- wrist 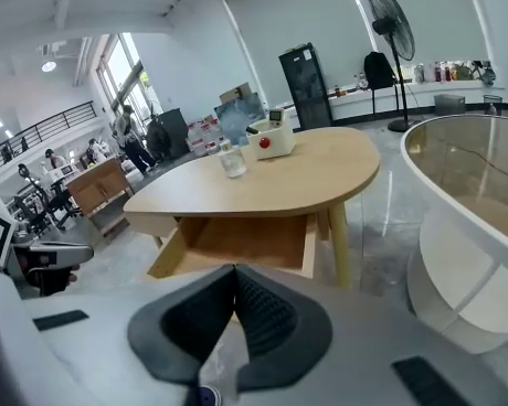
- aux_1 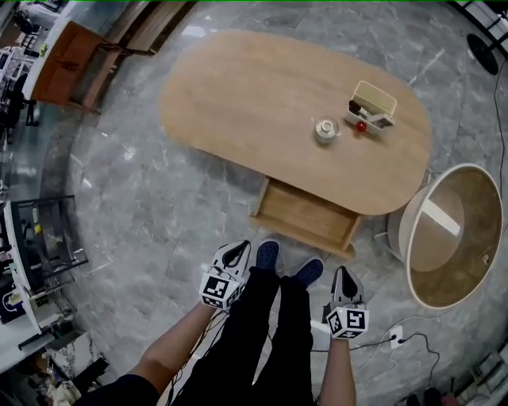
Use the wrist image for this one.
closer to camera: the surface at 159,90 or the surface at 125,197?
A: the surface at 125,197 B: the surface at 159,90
A: the surface at 125,197
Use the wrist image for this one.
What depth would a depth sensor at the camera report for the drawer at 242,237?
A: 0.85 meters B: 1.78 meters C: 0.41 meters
C: 0.41 meters
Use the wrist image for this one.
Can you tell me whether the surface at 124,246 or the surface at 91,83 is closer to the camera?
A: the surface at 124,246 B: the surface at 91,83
A: the surface at 124,246
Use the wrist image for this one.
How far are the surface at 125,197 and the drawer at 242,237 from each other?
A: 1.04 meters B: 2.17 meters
B: 2.17 meters
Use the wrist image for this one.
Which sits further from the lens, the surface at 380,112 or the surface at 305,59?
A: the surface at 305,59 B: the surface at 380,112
B: the surface at 380,112
